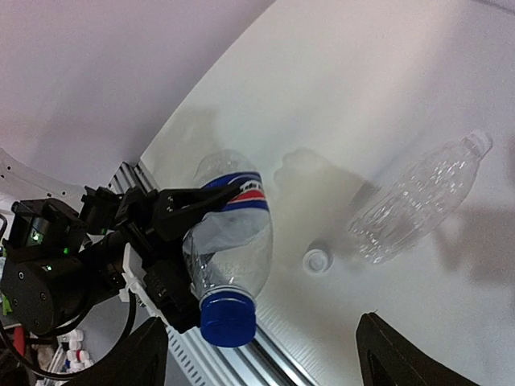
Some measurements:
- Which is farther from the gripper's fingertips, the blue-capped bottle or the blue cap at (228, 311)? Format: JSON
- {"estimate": "blue-capped bottle"}
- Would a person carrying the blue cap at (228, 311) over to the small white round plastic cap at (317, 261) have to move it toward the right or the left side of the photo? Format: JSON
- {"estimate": "right"}
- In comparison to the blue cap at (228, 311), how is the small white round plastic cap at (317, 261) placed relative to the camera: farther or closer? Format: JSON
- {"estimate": "farther"}
